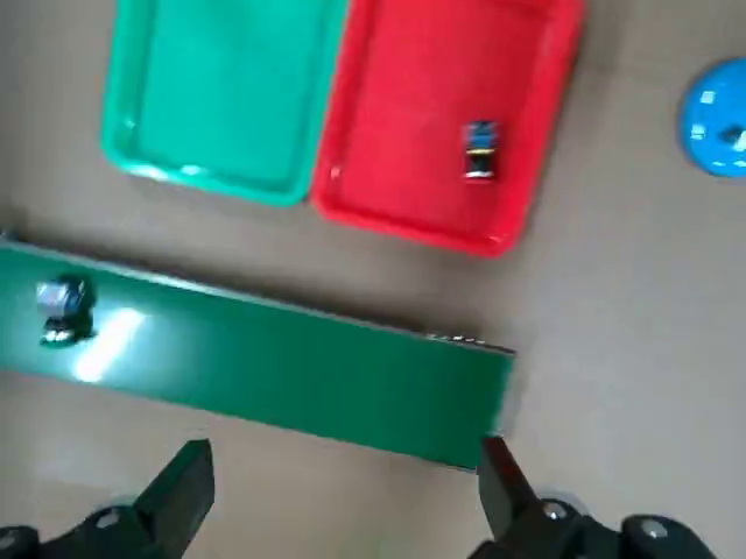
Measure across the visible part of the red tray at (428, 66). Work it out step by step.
Physical span ≈ 26.4 cm
Opposite edges: (334, 84), (551, 132)
Span in pixels = √((551 − 334)² + (132 − 84)²) = 222 px
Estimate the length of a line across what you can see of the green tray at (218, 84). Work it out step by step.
Physical span ≈ 26.1 cm
Opposite edges: (108, 73), (324, 104)
Span in pixels = √((324 − 108)² + (104 − 73)²) = 218 px
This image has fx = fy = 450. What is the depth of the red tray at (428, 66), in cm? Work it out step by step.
Depth = focal length × physical span ÷ span in pixels = 450 × 26.4 ÷ 222 = 53.5 cm
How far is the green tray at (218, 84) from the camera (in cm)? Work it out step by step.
Depth = focal length × physical span ÷ span in pixels = 450 × 26.1 ÷ 218 = 53.9 cm
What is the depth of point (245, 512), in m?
0.655
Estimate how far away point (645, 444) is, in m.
0.628
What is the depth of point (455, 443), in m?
0.556
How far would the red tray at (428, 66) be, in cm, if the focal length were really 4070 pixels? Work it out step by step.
Depth = focal length × physical span ÷ span in pixels = 4070 × 26.4 ÷ 222 = 484.0 cm
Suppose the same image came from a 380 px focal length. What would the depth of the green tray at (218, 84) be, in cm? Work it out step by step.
Depth = focal length × physical span ÷ span in pixels = 380 × 26.1 ÷ 218 = 45.5 cm
